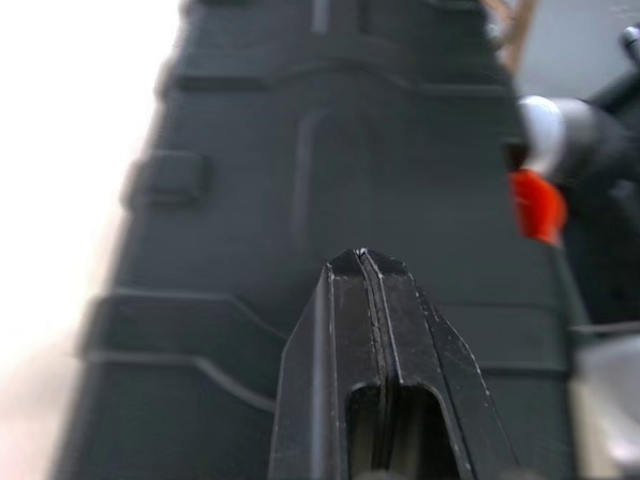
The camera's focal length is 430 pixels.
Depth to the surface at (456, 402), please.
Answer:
about 56 millimetres
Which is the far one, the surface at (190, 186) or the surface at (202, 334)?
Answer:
the surface at (190, 186)
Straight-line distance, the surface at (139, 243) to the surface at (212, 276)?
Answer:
about 22 millimetres
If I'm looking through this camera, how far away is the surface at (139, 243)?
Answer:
about 104 millimetres
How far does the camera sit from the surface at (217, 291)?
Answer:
about 96 millimetres
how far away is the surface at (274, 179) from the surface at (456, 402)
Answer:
about 75 millimetres
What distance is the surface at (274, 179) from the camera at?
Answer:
about 113 millimetres
